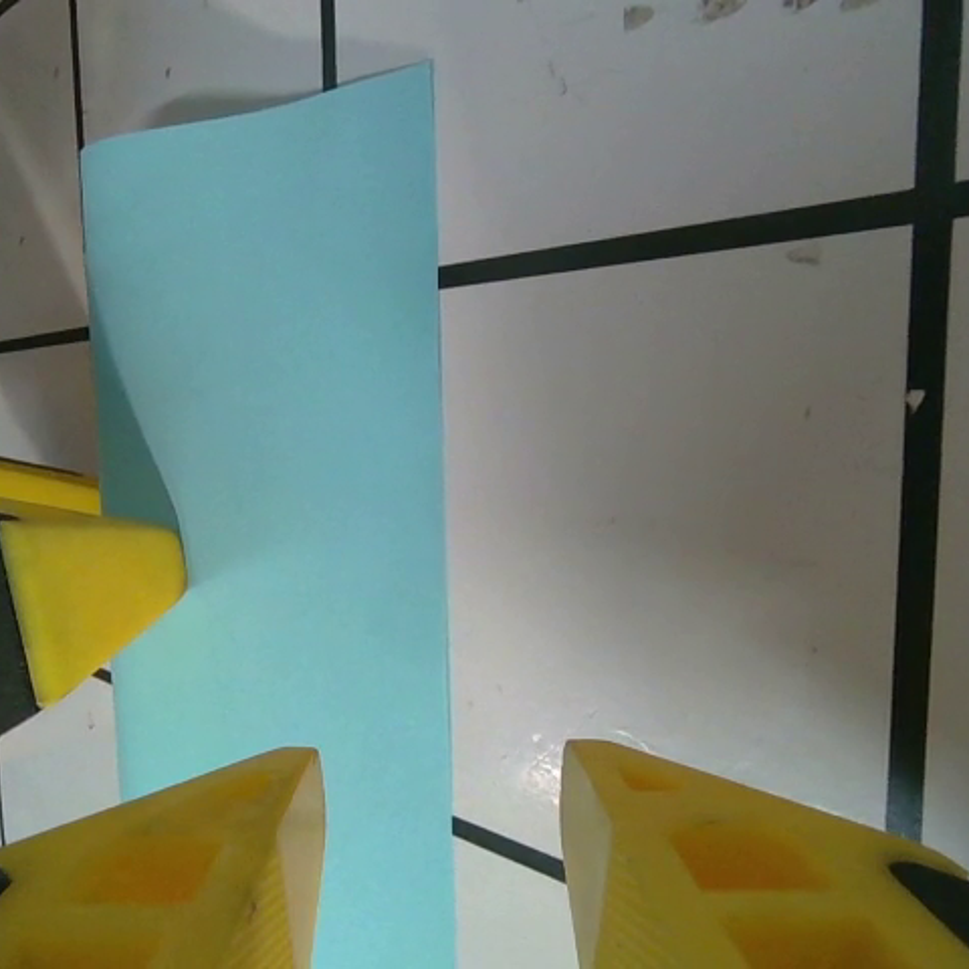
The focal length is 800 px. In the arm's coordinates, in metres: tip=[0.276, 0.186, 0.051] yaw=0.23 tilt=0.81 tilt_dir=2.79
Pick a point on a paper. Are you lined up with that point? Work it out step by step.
Paper: pixel (263, 247)
Going straight down, the gripper lands at: (614, 700)
Gap right in the image ≈ -0.077 m
Gap up in the image ≈ 0.083 m
Image right, in the arm's axes = (cos(yaw), sin(yaw)) = (cos(0.23), sin(0.23)) = (0.974, 0.228)
Image up, in the arm's axes = (-sin(yaw), cos(yaw)) = (-0.228, 0.974)
Move = gap right × image right + gap up × image up = -0.077 × (0.974, 0.228) + 0.083 × (-0.228, 0.974) = (-0.094, 0.063) m
Goal = tip + move = (0.276, 0.186) + (-0.094, 0.063) = (0.182, 0.249) m
Length of the move = √((-0.094)² + 0.063²) = 0.113 m
Lined up (within 0.02 m)? 0.113 ≥ 0.02, so no
